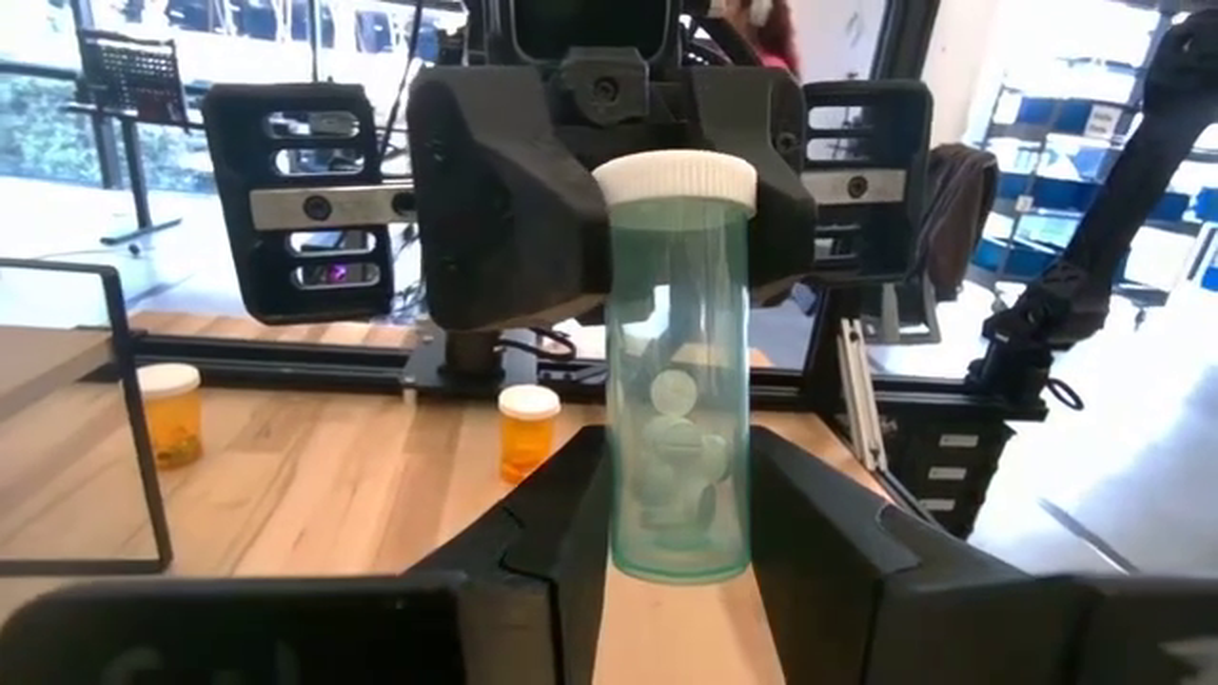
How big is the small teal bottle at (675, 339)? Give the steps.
Actual size ~ 6.6 cm
Edge pixels: (675, 151), (675, 583)
Apparent size = 583 - 151 = 432 px
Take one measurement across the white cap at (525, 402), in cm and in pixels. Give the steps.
Actual size ~ 4.4 cm
Edge pixels: (499, 402), (558, 402)
Apparent size = 558 - 499 = 59 px
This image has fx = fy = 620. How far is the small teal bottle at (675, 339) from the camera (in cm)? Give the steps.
Distance from the camera = focal length * actual size / apparent size = 620 * 6.6 / 432 = 9.5 cm
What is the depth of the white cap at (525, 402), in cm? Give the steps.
Distance from the camera = focal length * actual size / apparent size = 620 * 4.4 / 59 = 46.2 cm
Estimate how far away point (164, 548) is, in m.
0.348
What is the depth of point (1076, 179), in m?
3.704
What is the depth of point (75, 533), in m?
0.373
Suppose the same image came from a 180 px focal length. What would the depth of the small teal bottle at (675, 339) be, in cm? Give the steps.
Distance from the camera = focal length * actual size / apparent size = 180 * 6.6 / 432 = 2.8 cm
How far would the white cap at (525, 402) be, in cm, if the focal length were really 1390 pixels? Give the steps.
Distance from the camera = focal length * actual size / apparent size = 1390 * 4.4 / 59 = 103.7 cm
